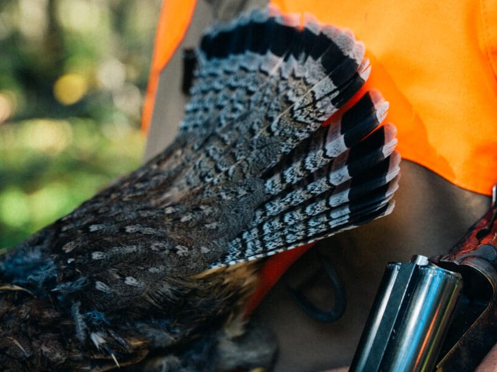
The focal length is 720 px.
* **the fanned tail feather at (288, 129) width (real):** 200 mm.
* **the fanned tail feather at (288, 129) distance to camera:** 608 mm.
